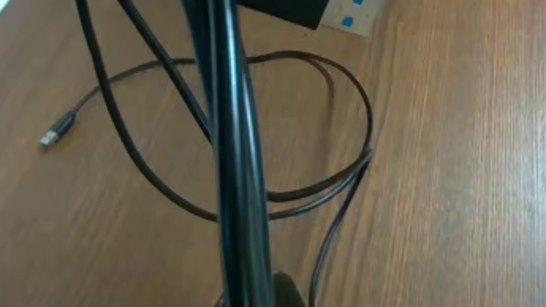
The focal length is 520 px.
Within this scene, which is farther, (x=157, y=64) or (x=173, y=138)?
(x=157, y=64)

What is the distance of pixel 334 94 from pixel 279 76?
5.0 centimetres

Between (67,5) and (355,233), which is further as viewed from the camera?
(67,5)

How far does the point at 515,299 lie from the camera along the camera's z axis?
0.956 feet

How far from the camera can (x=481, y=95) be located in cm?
36.9

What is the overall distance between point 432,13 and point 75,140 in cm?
31.3

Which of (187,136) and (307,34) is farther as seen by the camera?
(307,34)

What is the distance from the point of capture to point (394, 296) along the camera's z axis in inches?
11.97

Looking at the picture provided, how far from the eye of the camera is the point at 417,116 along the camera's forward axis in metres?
0.369

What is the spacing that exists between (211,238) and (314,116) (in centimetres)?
11.7

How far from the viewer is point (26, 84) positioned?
1.535 feet

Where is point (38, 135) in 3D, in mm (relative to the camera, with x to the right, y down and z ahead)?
(-196, -16, 429)

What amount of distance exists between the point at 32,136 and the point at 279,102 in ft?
0.689

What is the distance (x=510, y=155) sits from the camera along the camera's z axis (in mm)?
339

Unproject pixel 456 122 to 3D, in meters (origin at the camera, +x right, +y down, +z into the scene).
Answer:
(0.129, -0.022, 0.361)

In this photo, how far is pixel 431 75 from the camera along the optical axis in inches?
15.24

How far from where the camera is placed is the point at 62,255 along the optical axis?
0.361 meters

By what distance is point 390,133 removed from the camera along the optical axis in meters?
0.365

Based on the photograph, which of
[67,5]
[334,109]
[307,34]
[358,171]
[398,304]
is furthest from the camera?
[67,5]

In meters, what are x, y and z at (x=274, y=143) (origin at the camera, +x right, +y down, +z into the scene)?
(0.001, -0.008, 0.380)

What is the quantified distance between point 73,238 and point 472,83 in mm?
309

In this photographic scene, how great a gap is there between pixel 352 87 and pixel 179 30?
177 millimetres

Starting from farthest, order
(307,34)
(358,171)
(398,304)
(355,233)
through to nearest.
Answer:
(307,34) → (358,171) → (355,233) → (398,304)
